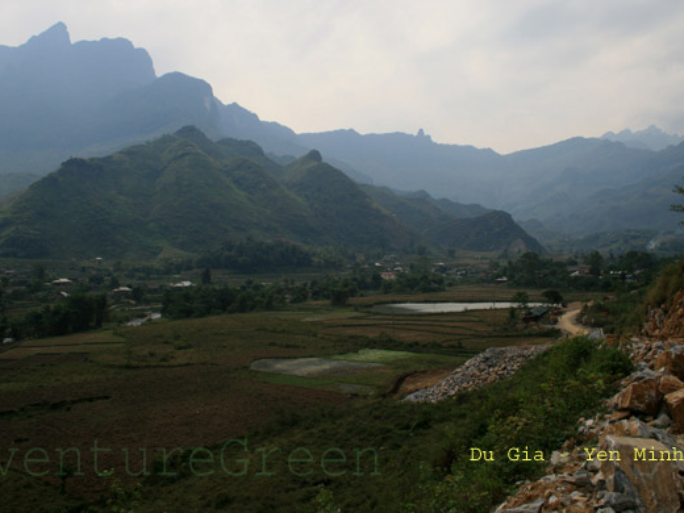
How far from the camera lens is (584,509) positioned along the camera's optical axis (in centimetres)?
489

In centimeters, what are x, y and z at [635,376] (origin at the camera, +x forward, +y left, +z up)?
(808, -494, -204)

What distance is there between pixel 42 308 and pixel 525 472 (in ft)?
217

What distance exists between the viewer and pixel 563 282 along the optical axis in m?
81.2

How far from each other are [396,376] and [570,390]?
75.7 feet

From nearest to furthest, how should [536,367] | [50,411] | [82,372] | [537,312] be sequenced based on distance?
[536,367]
[50,411]
[82,372]
[537,312]

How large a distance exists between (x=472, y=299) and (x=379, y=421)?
57422mm

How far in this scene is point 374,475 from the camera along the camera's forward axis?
14.9 meters

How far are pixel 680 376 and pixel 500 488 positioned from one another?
3330mm

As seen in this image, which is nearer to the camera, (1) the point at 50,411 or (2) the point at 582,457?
(2) the point at 582,457

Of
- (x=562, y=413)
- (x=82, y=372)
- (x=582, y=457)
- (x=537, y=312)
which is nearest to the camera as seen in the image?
(x=582, y=457)

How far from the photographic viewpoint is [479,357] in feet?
90.4

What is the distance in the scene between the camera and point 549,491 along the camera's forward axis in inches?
222

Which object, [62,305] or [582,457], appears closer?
[582,457]

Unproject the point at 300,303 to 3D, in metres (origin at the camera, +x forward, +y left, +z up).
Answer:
(77.77, 7.12, -7.98)

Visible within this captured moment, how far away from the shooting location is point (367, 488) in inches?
545

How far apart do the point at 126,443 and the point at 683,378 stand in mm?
20451

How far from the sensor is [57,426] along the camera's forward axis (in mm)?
21943

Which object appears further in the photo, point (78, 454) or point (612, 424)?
point (78, 454)

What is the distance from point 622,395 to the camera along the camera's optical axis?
7.15 meters

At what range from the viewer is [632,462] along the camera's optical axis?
496cm

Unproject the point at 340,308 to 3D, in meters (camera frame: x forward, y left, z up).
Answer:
(70.28, 0.40, -7.97)

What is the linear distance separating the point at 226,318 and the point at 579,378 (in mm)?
54252
